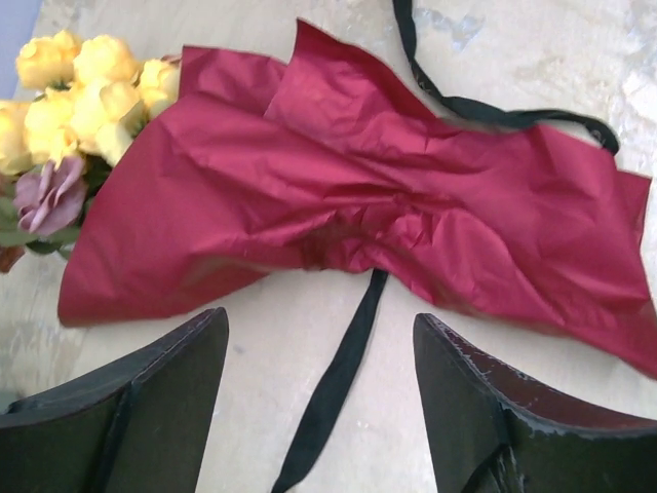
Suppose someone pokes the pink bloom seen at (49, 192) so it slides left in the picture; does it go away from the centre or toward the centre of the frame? Away from the centre
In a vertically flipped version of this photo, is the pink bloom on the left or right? Left
